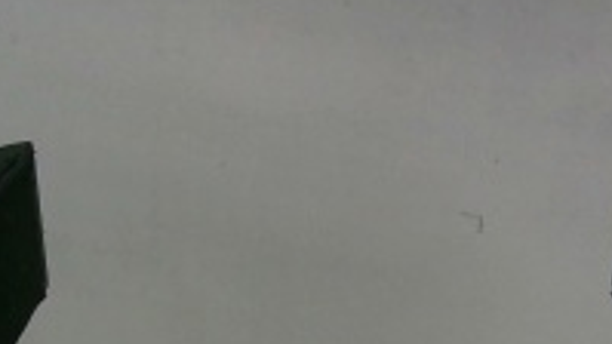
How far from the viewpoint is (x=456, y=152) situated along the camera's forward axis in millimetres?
221

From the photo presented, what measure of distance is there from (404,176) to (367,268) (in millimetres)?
35

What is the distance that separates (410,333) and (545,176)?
0.229ft

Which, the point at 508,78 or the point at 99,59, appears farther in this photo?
the point at 99,59

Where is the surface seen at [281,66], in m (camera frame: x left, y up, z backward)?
(0.009, 0.036, -0.225)

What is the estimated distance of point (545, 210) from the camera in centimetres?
22.0

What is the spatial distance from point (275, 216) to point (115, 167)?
0.062 metres

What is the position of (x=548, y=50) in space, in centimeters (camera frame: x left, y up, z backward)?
(-7.5, 3.8, -21.0)

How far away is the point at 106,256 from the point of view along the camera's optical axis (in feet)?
0.821

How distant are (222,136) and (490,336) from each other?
0.113m

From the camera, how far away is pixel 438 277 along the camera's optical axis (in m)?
0.230

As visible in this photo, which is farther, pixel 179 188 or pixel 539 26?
pixel 179 188

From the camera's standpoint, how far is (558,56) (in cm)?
21.0

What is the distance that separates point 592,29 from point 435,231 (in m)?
0.080

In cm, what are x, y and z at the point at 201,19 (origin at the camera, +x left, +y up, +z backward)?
(3.6, 5.3, -22.7)

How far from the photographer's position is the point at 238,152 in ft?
0.766

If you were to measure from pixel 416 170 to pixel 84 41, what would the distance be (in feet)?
0.413

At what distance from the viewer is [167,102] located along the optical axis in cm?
23.4

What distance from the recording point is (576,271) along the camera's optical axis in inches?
8.76

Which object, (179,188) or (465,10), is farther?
(179,188)

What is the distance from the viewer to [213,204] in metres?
0.239
